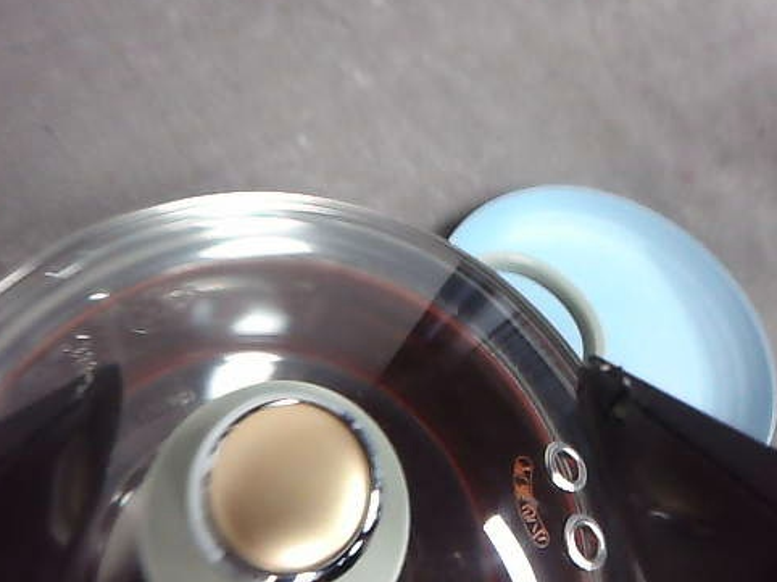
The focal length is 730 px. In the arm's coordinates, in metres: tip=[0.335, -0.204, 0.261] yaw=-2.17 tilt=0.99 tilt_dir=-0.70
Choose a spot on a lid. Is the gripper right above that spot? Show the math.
Lid: at (350, 444)
Where the gripper would land: (320, 484)
Error right in the image ≈ 0.008 m
Error up in the image ≈ 0.010 m
Image right, in the arm's axes = (cos(yaw), sin(yaw)) = (cos(-2.17), sin(-2.17)) = (-0.564, -0.826)
Image up, in the arm's axes = (-sin(yaw), cos(yaw)) = (0.826, -0.564)
Move = error right × image right + error up × image up = 0.008 × (-0.564, -0.826) + 0.010 × (0.826, -0.564) = (0.004, -0.012) m
New position = tip + move = (0.335, -0.204) + (0.004, -0.012) = (0.339, -0.216) m
Length of the move = √(0.004² + (-0.012)²) = 0.013 m
Lined up (within 0.02 m)? 0.013 < 0.02, so yes
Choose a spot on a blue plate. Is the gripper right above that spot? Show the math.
Blue plate: at (681, 323)
Where the gripper would land: (320, 484)
Error right in the image ≈ 0.238 m
Error up in the image ≈ 0.165 m
Image right, in the arm's axes = (cos(yaw), sin(yaw)) = (cos(-2.17), sin(-2.17)) = (-0.564, -0.826)
Image up, in the arm's axes = (-sin(yaw), cos(yaw)) = (0.826, -0.564)
Move = error right × image right + error up × image up = 0.238 × (-0.564, -0.826) + 0.165 × (0.826, -0.564) = (0.002, -0.290) m
New position = tip + move = (0.335, -0.204) + (0.002, -0.290) = (0.337, -0.494) m
Length of the move = √(0.002² + (-0.290)²) = 0.290 m
Lined up (within 0.02 m)? 0.290 ≥ 0.02, so no
